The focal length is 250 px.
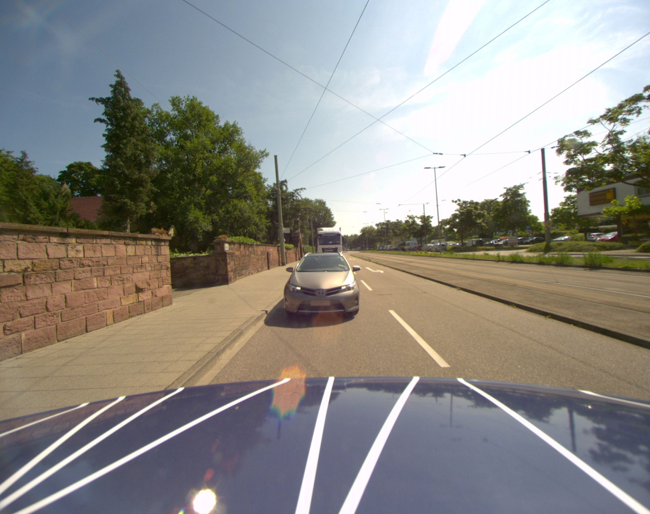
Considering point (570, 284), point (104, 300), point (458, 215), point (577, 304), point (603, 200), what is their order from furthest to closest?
point (458, 215) > point (603, 200) > point (570, 284) > point (577, 304) > point (104, 300)

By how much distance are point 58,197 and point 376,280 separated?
24.6 metres

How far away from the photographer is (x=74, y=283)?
4.71m

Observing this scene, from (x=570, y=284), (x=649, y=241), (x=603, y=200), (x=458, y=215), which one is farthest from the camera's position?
(x=458, y=215)

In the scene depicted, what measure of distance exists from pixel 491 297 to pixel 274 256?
56.1 feet

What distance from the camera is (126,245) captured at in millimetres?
5927

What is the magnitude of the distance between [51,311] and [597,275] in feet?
53.1

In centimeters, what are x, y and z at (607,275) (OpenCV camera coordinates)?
(1087, 73, 934)

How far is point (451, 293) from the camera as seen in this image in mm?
8625

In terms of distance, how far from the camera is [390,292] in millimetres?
9240

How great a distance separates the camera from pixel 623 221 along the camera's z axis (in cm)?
2524

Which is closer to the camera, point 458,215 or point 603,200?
point 603,200

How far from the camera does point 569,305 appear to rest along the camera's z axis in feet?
19.6

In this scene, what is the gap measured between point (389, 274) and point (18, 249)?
558 inches

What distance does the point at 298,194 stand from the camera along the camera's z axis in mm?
37754

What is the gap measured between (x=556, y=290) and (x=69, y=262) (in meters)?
12.3

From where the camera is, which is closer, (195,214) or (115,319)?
(115,319)

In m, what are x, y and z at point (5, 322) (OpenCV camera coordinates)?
(-4.56, 0.93, 3.74)

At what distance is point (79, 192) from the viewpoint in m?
57.5

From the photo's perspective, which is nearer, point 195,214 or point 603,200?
point 195,214

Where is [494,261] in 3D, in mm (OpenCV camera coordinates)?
(11722, 312, 16955)

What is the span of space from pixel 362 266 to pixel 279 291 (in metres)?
13.3

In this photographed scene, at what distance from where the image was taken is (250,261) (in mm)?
15468
